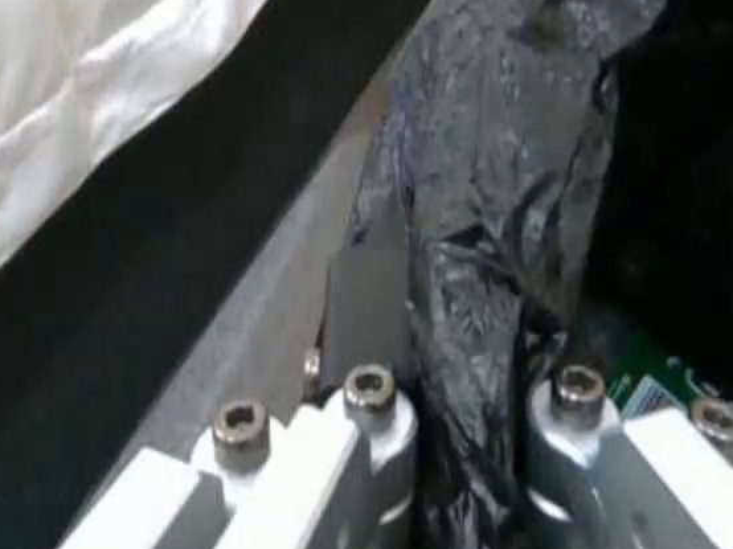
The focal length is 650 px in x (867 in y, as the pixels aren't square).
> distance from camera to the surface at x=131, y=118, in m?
Approximately 0.308 m.
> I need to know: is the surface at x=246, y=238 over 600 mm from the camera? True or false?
false
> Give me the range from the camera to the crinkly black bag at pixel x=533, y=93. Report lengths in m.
Approximately 0.118 m.
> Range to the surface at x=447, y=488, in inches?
It's about 4.0 in away.
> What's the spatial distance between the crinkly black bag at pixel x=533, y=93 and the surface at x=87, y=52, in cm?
Estimated: 22.0 cm.
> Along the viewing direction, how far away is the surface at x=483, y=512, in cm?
9.8 cm, roughly.
